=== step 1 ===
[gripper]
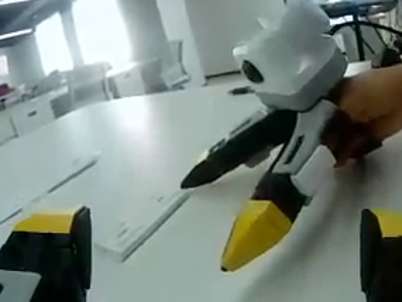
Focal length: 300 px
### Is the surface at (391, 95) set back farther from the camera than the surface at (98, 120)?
No.

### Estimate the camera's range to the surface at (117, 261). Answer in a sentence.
The estimated depth of the surface at (117, 261) from the camera is 240 mm.

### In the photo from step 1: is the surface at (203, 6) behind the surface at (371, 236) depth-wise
Yes.

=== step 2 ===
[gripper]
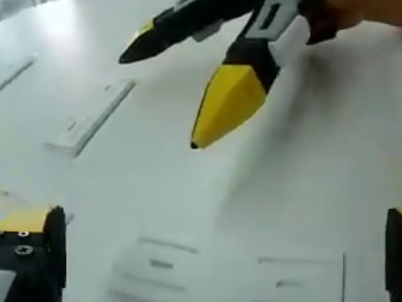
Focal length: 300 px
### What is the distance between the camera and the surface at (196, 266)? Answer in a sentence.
The distance between the lens and the surface at (196, 266) is 143 mm.

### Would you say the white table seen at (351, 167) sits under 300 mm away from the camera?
Yes.

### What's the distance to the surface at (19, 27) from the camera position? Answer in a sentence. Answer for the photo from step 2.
As far as I can tell, the surface at (19, 27) is 645 mm from the camera.

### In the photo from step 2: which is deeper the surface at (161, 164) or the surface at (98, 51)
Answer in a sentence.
Measured from the camera, the farther of the surface at (161, 164) and the surface at (98, 51) is the surface at (98, 51).

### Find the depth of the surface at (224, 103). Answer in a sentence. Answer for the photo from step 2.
In camera coordinates, the surface at (224, 103) has a depth of 156 mm.

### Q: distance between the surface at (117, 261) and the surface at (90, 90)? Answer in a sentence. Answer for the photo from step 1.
The distance separating the surface at (117, 261) and the surface at (90, 90) is roughly 2527 mm.

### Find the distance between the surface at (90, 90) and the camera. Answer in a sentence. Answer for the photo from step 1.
Measured from the camera, the surface at (90, 90) is 2515 mm away.

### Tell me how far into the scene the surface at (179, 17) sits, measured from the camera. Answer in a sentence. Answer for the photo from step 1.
The z-distance from the camera to the surface at (179, 17) is 3969 mm.

